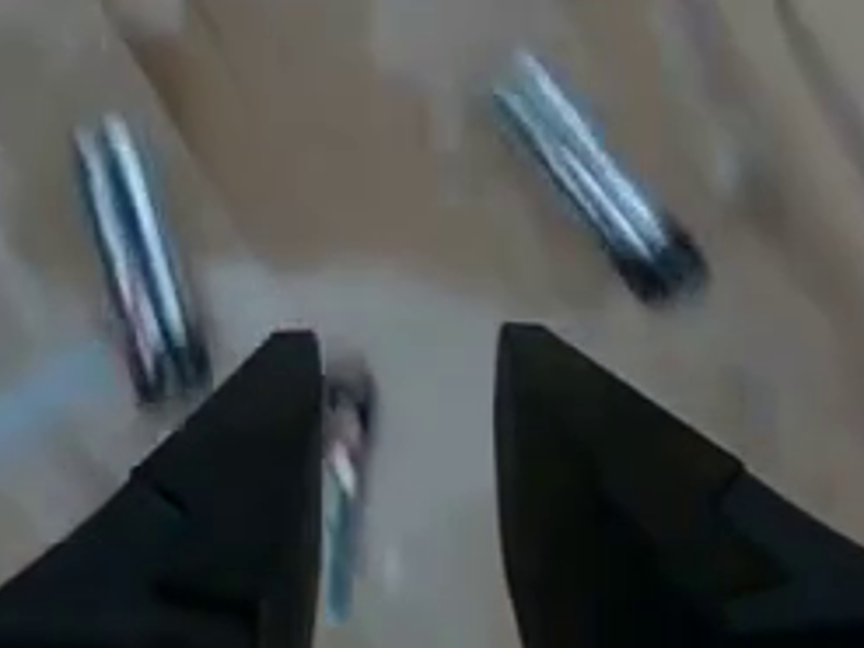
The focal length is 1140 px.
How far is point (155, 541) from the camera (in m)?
0.065
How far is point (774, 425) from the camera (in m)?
0.211
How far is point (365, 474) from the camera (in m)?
0.210
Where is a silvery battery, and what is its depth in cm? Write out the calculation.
Pixel: (155, 320)
Endpoints: (97, 123), (179, 395)
Size in pixels = √((179 − 97)² + (395 − 123)²) = 284 px
Actual size ≈ 5.2 cm
Depth = focal length × actual size ÷ size in pixels = 1140 × 5.2 ÷ 284 = 20.9 cm
